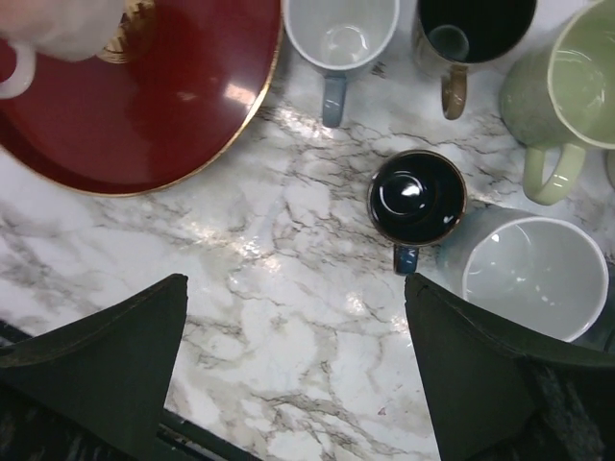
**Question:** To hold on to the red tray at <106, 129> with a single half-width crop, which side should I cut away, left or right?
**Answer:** Right

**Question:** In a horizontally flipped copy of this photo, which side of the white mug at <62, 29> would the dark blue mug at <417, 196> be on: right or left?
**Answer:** Left

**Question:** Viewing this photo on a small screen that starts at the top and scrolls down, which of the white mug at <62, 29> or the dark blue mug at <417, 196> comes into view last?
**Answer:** The dark blue mug

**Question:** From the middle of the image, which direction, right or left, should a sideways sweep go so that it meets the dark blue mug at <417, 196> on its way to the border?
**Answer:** Right

